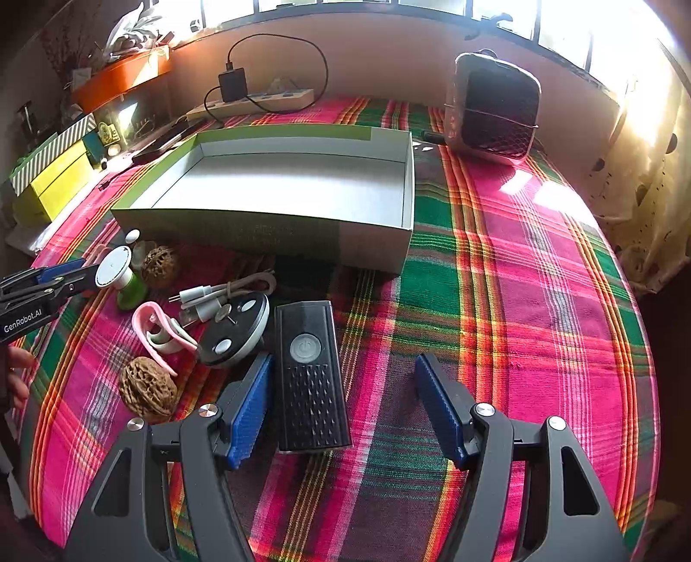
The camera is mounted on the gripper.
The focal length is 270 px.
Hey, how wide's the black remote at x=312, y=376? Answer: around 0.026 meters
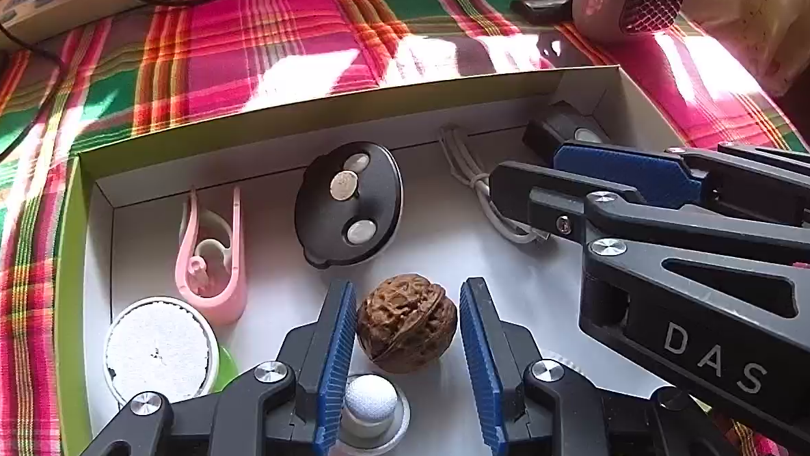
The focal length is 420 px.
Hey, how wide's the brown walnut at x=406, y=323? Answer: around 0.029 meters
